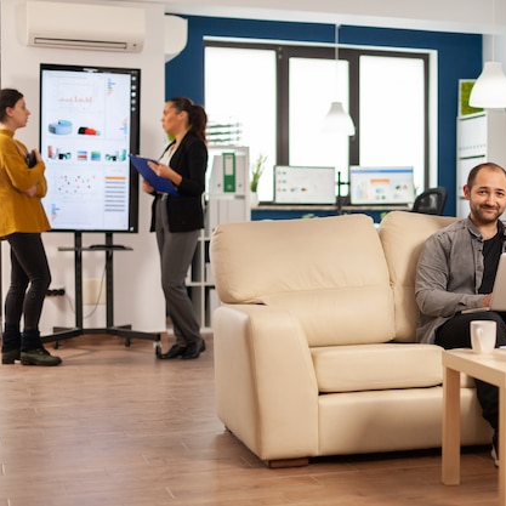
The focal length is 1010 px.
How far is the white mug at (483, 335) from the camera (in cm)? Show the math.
Edges: (483, 320), (483, 353)
Real span: about 9.8 cm
Span in the image = 353 - 320 = 33 px
Depth = focal length * real span / span in the image = 1010 * 9.8 / 33 = 299.9 cm
